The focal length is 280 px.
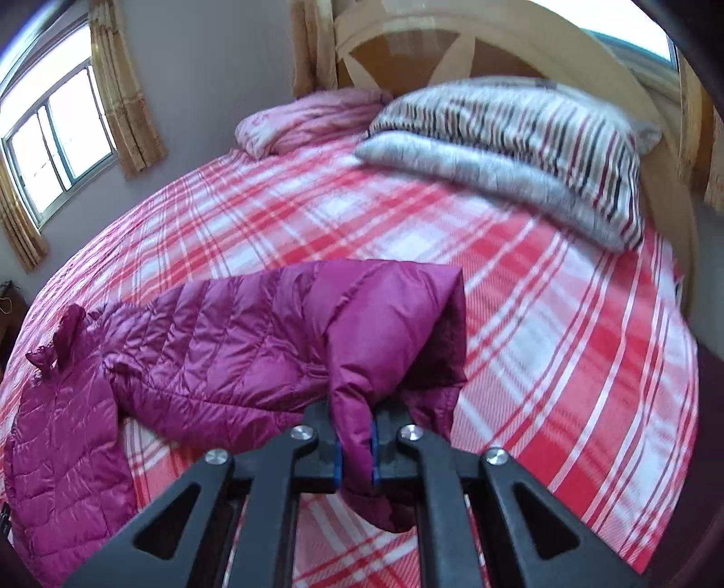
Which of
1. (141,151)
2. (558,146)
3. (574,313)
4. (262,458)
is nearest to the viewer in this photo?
(262,458)

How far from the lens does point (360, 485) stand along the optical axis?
8.1 cm

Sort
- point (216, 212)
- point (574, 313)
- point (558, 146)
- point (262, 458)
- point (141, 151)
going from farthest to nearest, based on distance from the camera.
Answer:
point (141, 151), point (216, 212), point (558, 146), point (574, 313), point (262, 458)

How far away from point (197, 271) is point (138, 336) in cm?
22.3

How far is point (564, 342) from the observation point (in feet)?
0.664

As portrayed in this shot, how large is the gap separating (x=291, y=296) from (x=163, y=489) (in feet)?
0.718

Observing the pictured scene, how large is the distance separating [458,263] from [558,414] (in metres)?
0.195

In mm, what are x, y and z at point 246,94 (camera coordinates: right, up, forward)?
(-770, 1554, 1459)

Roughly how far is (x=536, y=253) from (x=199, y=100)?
217.7 centimetres

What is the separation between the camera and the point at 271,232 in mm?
430

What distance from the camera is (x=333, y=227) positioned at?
40.0 cm

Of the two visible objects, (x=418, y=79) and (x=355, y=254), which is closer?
(x=355, y=254)

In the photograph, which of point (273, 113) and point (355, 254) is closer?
point (355, 254)

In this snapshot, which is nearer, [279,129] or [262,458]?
[262,458]

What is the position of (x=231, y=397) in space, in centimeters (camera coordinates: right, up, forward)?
(-7.3, -5.3, 15.0)

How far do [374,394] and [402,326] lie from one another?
0.027 m

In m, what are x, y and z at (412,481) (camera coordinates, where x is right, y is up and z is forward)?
(0.017, -0.048, 0.066)

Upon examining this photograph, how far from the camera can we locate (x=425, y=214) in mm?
378

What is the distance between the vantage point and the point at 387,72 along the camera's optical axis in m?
0.755

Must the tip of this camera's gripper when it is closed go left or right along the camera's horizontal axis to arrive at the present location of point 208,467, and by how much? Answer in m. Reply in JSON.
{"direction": "left", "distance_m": 0.041}

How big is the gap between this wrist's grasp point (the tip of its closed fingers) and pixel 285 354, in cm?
5.3

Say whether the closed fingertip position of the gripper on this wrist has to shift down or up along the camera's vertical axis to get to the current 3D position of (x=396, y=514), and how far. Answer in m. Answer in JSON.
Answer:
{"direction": "down", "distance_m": 0.047}

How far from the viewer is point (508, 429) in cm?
17.1

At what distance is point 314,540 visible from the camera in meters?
0.142

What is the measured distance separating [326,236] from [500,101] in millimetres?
404

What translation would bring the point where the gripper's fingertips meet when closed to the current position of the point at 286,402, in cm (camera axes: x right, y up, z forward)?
(-3.7, -1.4, 1.4)

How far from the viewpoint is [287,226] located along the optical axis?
432mm
